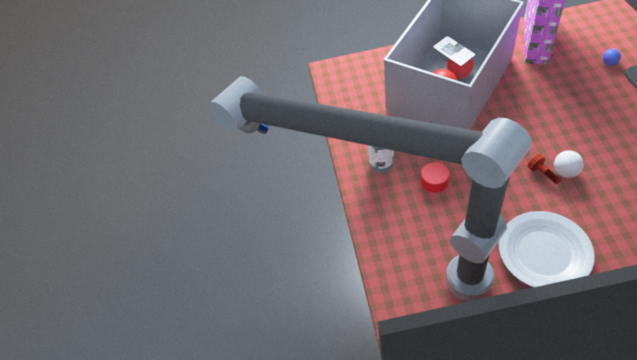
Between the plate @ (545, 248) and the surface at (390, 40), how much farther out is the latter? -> 160 cm
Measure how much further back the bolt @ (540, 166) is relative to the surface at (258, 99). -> 26 cm
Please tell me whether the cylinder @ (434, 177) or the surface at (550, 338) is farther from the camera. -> The cylinder @ (434, 177)
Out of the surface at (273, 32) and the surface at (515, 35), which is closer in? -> The surface at (515, 35)
